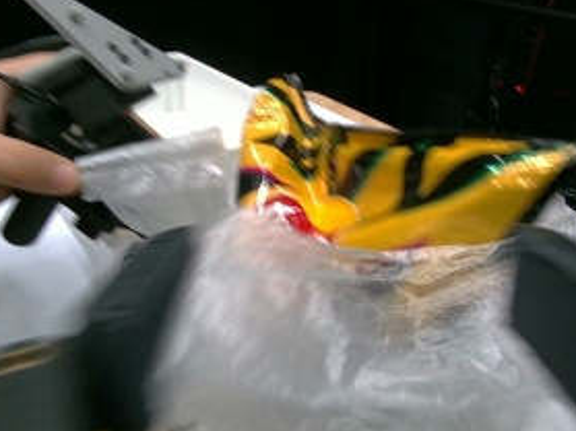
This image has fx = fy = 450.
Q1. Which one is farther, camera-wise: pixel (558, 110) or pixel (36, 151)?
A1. pixel (558, 110)

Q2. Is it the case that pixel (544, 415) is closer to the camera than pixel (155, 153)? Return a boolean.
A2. false

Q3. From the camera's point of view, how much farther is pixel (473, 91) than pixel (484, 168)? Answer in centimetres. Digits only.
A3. 156.2

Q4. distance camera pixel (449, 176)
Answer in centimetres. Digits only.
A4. 12.9

